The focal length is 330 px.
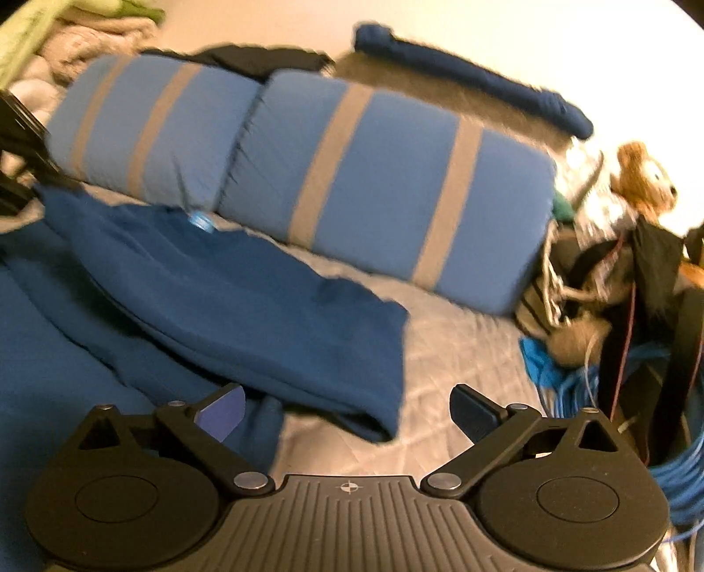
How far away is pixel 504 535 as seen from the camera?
0.040 m

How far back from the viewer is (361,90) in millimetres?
475

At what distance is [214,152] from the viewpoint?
0.514 m

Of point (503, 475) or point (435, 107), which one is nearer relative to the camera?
point (503, 475)

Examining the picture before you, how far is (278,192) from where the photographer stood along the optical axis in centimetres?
51.7

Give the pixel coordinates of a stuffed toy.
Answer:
(642, 175)

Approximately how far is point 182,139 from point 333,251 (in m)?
0.362

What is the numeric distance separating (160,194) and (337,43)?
0.589 meters

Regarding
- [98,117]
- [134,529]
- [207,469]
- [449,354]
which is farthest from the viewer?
[98,117]

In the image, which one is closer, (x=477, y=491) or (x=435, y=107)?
(x=477, y=491)

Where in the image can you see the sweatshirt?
(247, 299)

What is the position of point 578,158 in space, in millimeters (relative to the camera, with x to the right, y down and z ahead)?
(502, -331, 547)

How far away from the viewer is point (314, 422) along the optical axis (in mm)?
241

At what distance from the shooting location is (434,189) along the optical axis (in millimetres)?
481

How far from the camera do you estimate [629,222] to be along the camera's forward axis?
40.5cm

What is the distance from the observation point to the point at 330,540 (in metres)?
0.042

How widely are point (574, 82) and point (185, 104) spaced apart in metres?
0.875

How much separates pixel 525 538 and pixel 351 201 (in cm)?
50.4

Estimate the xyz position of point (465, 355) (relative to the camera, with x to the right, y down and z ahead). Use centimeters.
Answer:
(14.5, 6.0, 39.9)
